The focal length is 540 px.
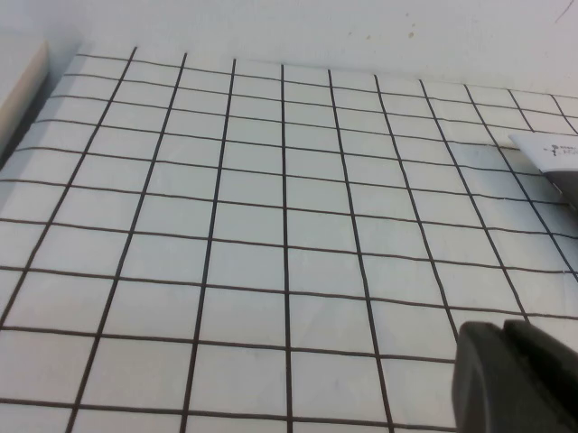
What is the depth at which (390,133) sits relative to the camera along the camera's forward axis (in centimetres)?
49.3

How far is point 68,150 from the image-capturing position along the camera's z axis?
418mm

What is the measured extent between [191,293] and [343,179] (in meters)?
0.167

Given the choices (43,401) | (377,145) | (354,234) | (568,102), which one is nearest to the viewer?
(43,401)

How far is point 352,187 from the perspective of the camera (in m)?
0.425

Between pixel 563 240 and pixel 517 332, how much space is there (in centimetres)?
34.3

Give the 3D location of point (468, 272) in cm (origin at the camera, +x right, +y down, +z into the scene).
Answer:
(12.2, 3.3, 36.7)

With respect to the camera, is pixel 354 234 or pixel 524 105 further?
pixel 524 105

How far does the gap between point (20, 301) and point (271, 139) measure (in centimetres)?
23.7

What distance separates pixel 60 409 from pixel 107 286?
0.260 ft

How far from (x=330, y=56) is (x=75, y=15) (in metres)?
0.256

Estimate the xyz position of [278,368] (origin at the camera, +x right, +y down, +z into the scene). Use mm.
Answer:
(-4, 78, 293)

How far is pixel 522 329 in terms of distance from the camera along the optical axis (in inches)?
4.14

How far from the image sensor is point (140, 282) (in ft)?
1.069

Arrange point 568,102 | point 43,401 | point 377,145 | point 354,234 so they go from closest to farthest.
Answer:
point 43,401, point 354,234, point 377,145, point 568,102

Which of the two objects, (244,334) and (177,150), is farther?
(177,150)

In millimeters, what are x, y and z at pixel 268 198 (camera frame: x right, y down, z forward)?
(-12, -19, 402)

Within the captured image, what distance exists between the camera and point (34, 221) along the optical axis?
0.356 m

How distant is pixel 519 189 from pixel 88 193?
33.5 cm

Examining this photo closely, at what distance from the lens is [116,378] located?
27.7 cm

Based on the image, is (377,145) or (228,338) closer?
(228,338)

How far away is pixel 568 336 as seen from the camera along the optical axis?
0.337m

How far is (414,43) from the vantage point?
0.560 meters
